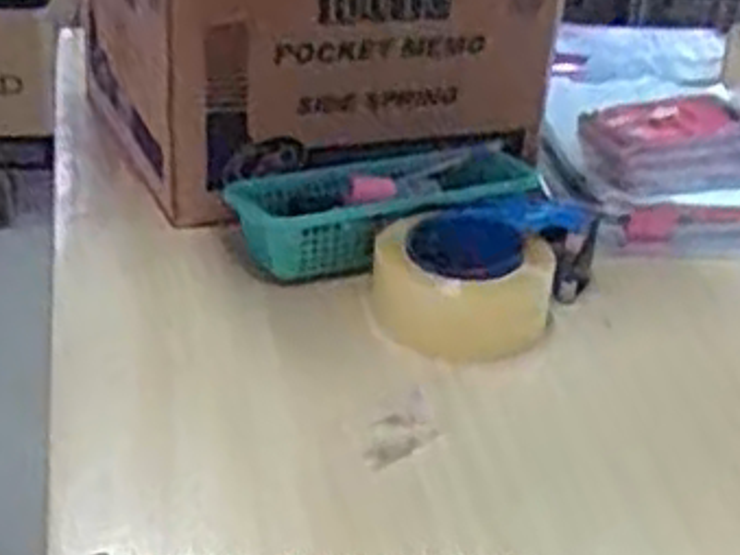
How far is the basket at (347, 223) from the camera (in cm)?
93.2
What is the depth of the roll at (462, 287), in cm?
84.8
